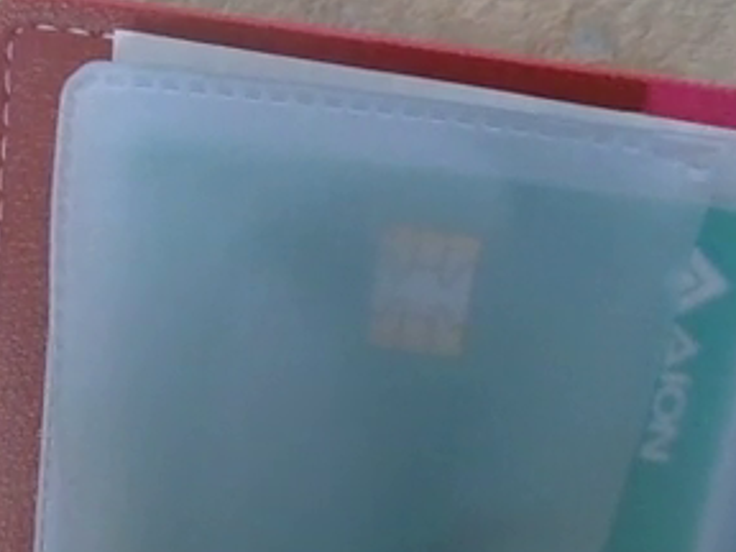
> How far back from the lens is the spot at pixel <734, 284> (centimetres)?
8.1 cm.
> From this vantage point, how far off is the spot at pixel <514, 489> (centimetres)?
8.6 cm.
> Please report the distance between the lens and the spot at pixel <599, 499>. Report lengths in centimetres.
8.6 cm.
